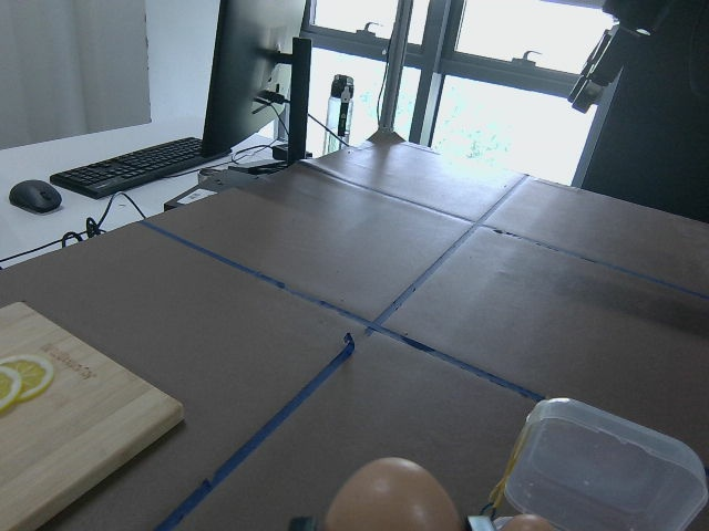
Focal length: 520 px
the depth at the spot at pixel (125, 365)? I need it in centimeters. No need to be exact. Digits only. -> 49
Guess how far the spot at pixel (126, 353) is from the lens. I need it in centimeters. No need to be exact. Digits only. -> 50
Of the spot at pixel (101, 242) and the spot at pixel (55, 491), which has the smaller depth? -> spot at pixel (55, 491)
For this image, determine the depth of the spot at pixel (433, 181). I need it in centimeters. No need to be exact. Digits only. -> 107
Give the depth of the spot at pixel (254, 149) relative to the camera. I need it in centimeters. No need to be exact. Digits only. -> 133
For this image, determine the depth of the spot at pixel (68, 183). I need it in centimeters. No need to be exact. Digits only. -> 102
